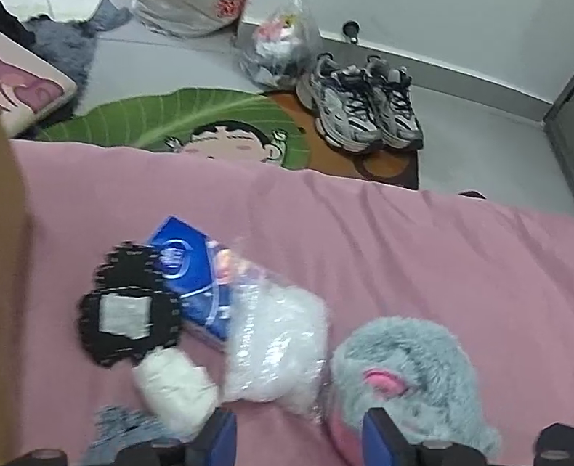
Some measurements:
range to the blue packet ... 11 in
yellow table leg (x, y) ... not in the image
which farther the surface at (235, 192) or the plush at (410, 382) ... the surface at (235, 192)
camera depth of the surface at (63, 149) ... 13 in
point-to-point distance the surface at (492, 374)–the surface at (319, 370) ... 5 in
